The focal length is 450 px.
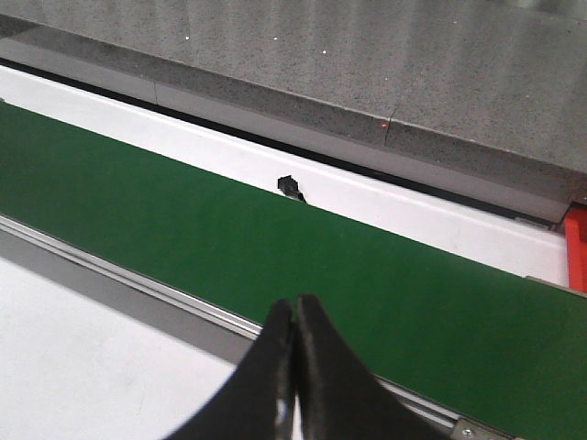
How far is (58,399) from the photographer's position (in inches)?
14.18

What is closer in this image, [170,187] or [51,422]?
[51,422]

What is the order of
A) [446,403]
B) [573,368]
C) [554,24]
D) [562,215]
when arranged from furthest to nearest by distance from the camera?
[554,24] → [562,215] → [573,368] → [446,403]

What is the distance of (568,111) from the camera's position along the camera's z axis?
0.584m

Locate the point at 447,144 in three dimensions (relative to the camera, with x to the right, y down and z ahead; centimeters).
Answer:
(18.1, -7.6, 52.6)

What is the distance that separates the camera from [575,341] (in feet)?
1.143

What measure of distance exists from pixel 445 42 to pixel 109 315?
0.647 m

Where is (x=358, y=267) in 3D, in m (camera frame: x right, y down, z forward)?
(0.058, 0.050, 0.391)

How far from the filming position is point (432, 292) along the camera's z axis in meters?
0.375

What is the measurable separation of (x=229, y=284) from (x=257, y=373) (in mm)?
294

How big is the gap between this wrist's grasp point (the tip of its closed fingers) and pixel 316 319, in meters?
0.020

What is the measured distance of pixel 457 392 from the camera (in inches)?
12.19

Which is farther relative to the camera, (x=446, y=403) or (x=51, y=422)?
(x=51, y=422)

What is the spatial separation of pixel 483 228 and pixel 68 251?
0.449 m

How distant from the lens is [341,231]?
424 millimetres

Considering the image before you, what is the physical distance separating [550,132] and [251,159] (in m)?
0.372

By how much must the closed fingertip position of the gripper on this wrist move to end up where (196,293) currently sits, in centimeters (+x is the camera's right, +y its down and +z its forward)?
(-7.7, 3.5, 24.1)

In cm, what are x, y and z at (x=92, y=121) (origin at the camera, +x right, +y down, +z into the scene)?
(-29.4, -13.0, 67.3)

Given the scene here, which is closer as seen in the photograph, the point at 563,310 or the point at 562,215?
the point at 563,310

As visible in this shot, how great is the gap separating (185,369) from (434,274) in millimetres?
227

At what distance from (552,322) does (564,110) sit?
0.344 metres

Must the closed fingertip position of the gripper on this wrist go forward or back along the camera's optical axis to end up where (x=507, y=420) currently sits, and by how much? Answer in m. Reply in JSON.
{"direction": "forward", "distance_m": 0.181}

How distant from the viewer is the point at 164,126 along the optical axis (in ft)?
2.217

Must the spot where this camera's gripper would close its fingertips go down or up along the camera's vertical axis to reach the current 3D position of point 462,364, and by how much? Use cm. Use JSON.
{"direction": "down", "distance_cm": 7.9}

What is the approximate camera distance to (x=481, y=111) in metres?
0.569

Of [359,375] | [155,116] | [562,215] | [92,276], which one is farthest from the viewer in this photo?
[155,116]

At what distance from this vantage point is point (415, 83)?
2.024 feet
